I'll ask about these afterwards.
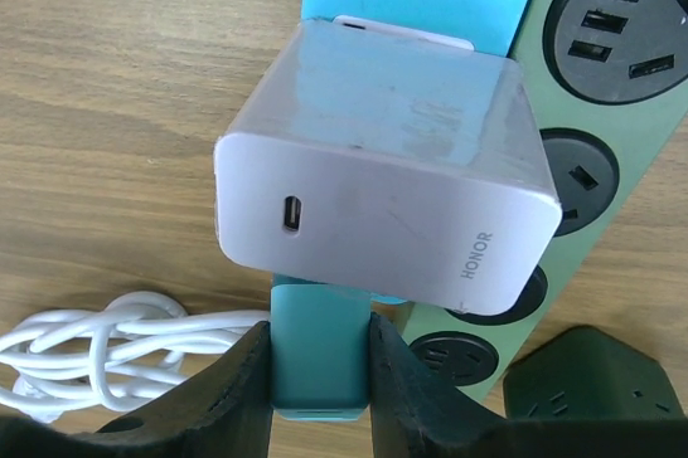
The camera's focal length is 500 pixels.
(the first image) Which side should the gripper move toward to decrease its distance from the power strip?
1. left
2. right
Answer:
2
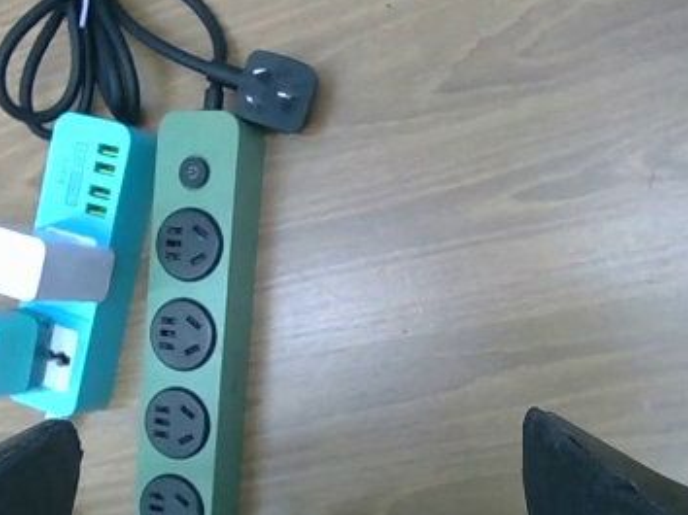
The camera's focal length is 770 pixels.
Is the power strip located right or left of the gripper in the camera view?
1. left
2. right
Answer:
1
